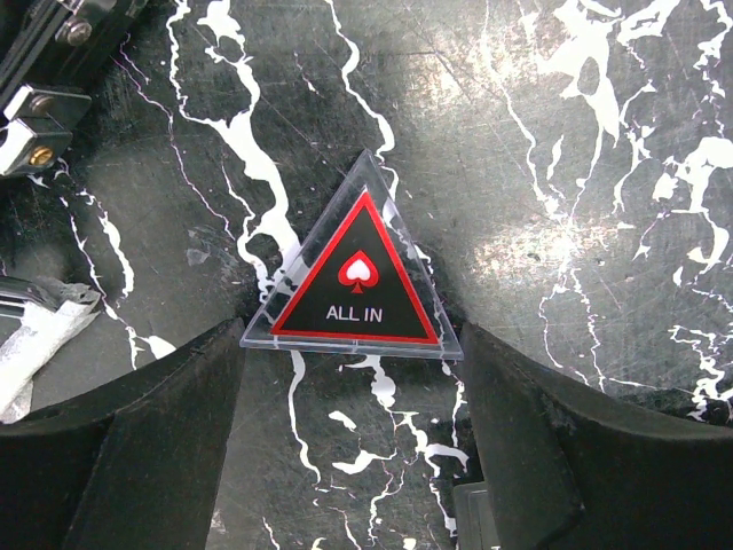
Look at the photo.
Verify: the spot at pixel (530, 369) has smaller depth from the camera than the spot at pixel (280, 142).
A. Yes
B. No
A. Yes
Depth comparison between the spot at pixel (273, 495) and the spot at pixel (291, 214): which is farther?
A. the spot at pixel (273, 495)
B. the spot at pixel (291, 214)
A. the spot at pixel (273, 495)
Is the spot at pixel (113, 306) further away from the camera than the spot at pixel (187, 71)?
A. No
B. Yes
B. Yes
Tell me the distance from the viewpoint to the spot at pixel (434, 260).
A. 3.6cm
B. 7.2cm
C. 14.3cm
C. 14.3cm
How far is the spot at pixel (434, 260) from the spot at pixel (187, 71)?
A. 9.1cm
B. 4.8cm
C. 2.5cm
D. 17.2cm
A. 9.1cm
